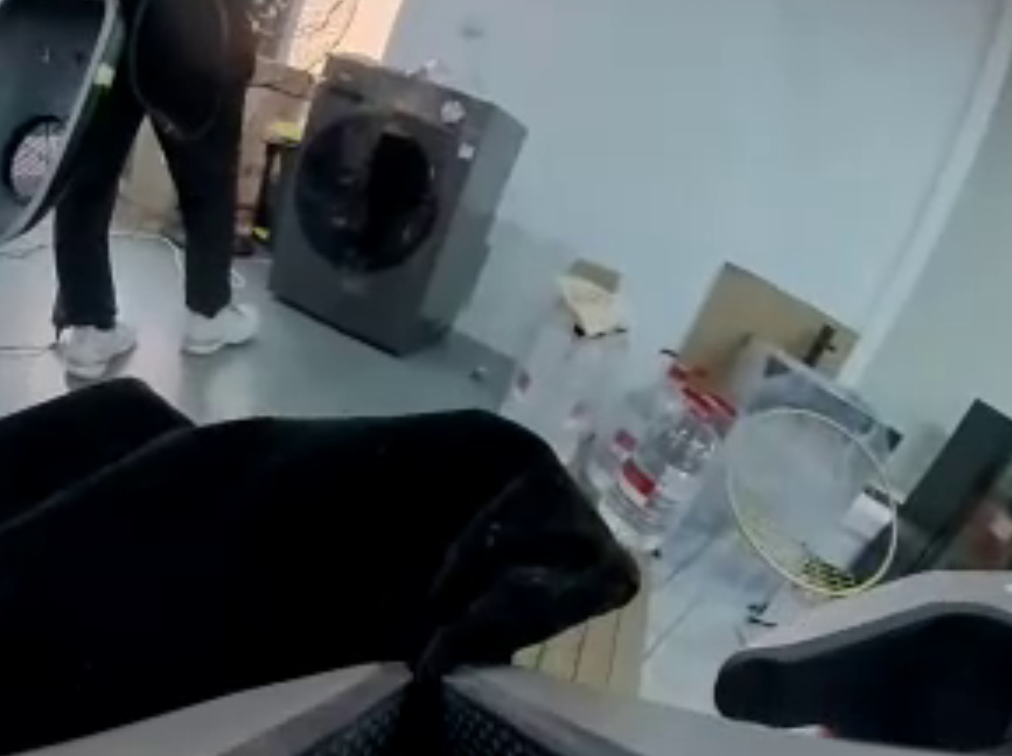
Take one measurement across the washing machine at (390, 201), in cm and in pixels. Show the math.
Physical size: about 83.5 cm
Opposite edges: (348, 330), (431, 81)
Apparent size = sqrt((431 - 348)^2 + (330 - 81)^2) = 262 px
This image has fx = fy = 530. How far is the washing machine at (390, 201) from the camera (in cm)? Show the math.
Distance = focal length * physical size / apparent size = 530 * 83.5 / 262 = 168.9 cm
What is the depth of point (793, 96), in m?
1.619
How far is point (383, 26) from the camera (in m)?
2.350
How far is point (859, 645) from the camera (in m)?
0.117
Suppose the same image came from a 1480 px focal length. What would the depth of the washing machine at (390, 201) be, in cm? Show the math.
Distance = focal length * physical size / apparent size = 1480 * 83.5 / 262 = 471.7 cm
